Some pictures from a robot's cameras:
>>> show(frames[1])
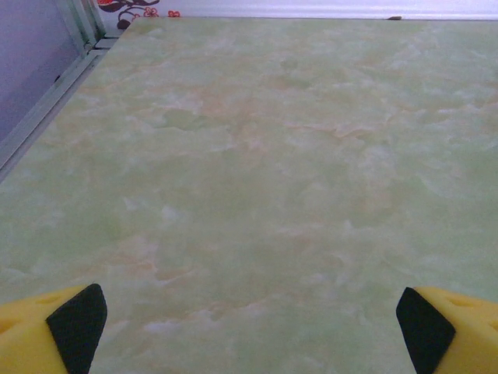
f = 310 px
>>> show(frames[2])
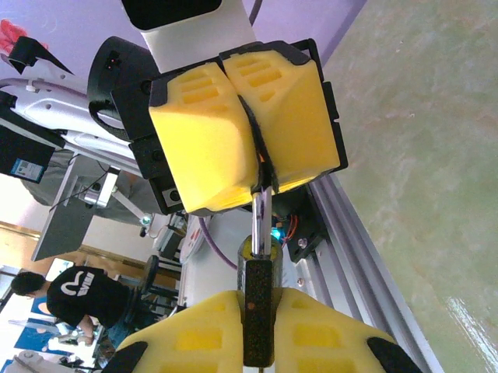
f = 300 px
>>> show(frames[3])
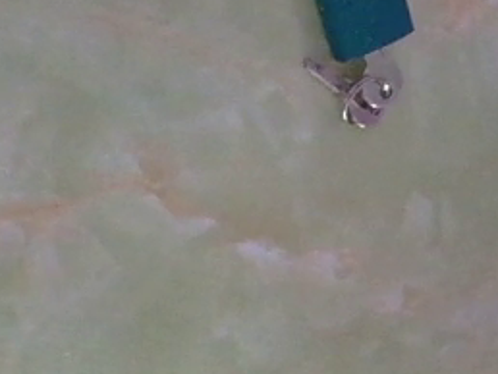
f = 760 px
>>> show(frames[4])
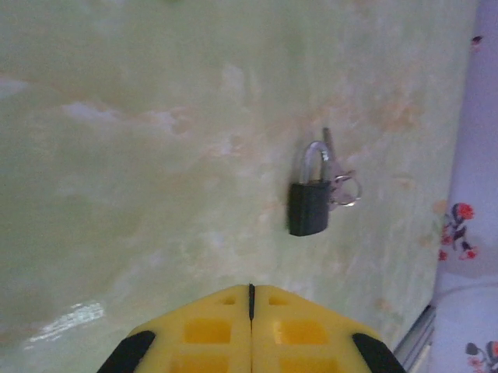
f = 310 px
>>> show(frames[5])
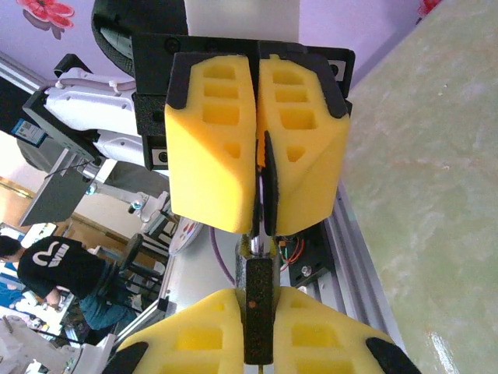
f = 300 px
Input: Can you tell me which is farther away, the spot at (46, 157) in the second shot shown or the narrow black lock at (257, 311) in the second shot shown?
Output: spot at (46, 157) in the second shot shown
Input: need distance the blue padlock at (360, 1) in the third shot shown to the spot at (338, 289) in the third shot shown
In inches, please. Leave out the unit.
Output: 3.2
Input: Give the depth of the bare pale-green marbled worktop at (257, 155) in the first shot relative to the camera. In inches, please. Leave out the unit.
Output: 9.2
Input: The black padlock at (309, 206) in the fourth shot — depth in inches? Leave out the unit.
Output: 6.4
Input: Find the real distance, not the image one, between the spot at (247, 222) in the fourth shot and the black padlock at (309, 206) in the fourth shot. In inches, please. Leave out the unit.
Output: 1.5
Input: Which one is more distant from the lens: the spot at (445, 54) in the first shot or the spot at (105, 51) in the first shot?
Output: spot at (105, 51) in the first shot
